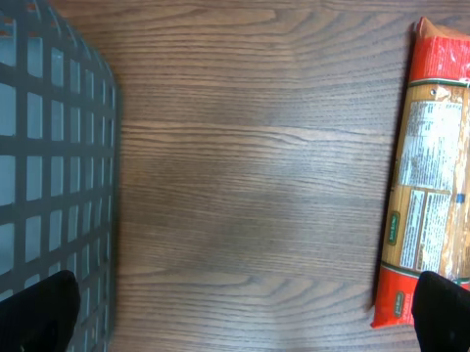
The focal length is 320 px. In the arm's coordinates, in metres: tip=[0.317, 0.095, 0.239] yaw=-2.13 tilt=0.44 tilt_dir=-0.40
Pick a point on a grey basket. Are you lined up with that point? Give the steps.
Grey basket: at (22, 99)
Going straight down, the gripper lands at: (257, 204)
Error right in the picture ≈ -0.139 m
Error up in the picture ≈ 0.078 m
Picture right, in the arm's axes = (cos(yaw), sin(yaw)) = (cos(-2.13), sin(-2.13)) = (-0.531, -0.848)
Picture up, in the arm's axes = (-sin(yaw), cos(yaw)) = (0.848, -0.531)
Move = error right * picture right + error up * picture up = -0.139 * (-0.531, -0.848) + 0.078 * (0.848, -0.531) = (0.140, 0.076) m
Goal = tip + move = (0.317, 0.095) + (0.140, 0.076) = (0.457, 0.171) m
Length of the move = sqrt(0.140^2 + 0.076^2) = 0.159 m
Lined up (within 0.02 m)? 0.159 >= 0.02, so no
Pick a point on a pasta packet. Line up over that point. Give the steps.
Pasta packet: at (461, 62)
Going straight down, the gripper lands at: (257, 204)
Error right in the picture ≈ 0.187 m
Error up in the picture ≈ 0.138 m
Picture right, in the arm's axes = (cos(yaw), sin(yaw)) = (cos(-2.13), sin(-2.13)) = (-0.531, -0.848)
Picture up, in the arm's axes = (-sin(yaw), cos(yaw)) = (0.848, -0.531)
Move = error right * picture right + error up * picture up = 0.187 * (-0.531, -0.848) + 0.138 * (0.848, -0.531) = (0.018, -0.232) m
Goal = tip + move = (0.317, 0.095) + (0.018, -0.232) = (0.335, -0.137) m
Length of the move = sqrt(0.018^2 + (-0.232)^2) = 0.233 m
Lined up already (within 0.02 m)? 0.233 >= 0.02, so no
